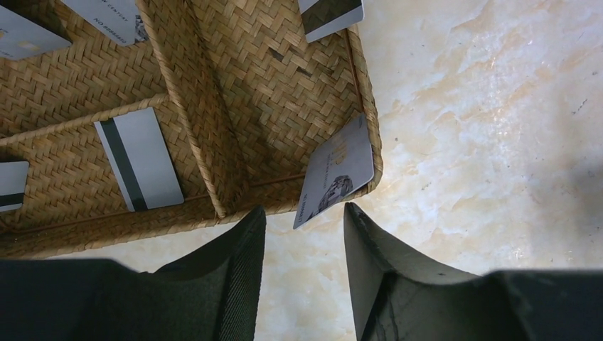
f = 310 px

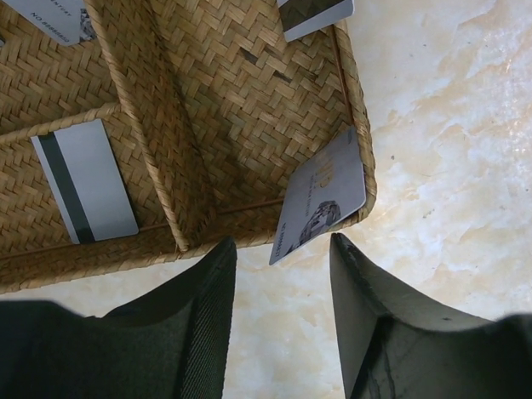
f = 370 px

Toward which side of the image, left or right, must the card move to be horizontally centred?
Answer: Right
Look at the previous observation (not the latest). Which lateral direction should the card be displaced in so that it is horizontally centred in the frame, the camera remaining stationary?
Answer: Right
